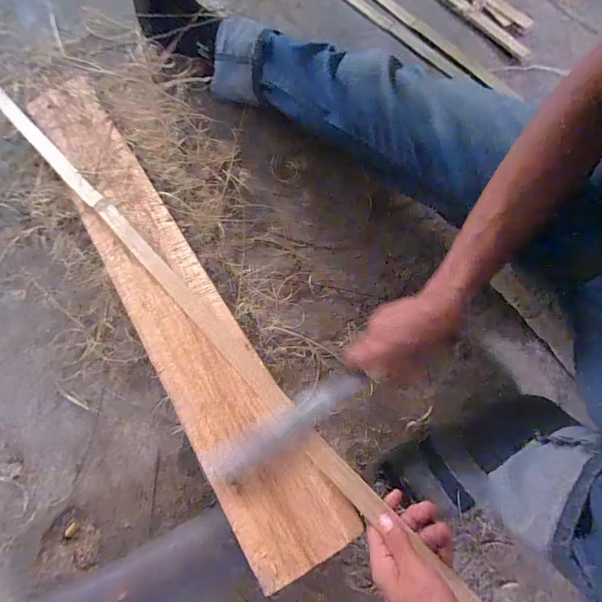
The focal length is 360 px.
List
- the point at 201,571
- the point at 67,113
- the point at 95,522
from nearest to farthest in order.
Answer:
the point at 201,571
the point at 95,522
the point at 67,113

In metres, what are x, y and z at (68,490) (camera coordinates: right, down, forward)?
(-0.316, 0.259, 0.500)

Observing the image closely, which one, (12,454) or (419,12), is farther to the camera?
(419,12)

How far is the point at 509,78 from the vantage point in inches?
26.20

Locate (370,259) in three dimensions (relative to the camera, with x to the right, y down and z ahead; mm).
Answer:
(112, -66, 581)

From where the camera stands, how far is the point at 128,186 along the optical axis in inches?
21.85

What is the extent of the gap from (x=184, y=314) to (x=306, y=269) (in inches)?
8.07

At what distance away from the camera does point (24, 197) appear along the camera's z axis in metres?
0.61

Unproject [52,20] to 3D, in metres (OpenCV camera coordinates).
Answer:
(-0.489, -0.553, 0.737)

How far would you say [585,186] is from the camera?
0.34 m

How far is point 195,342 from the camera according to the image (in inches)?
17.78

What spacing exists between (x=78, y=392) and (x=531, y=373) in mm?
651

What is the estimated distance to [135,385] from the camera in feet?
1.74

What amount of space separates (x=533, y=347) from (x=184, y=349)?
0.49m

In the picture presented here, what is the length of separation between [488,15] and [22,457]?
1.09 metres

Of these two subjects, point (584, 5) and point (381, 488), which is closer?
point (381, 488)

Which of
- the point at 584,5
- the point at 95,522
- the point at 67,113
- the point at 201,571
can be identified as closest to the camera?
the point at 201,571

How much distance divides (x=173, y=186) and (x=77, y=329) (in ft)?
0.87

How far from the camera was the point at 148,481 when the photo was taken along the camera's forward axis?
1.634 feet

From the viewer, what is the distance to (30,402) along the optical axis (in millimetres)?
527

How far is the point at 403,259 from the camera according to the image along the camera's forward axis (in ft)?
1.87

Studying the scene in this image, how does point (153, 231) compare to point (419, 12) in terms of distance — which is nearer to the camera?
point (153, 231)

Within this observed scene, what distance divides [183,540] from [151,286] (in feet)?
1.04
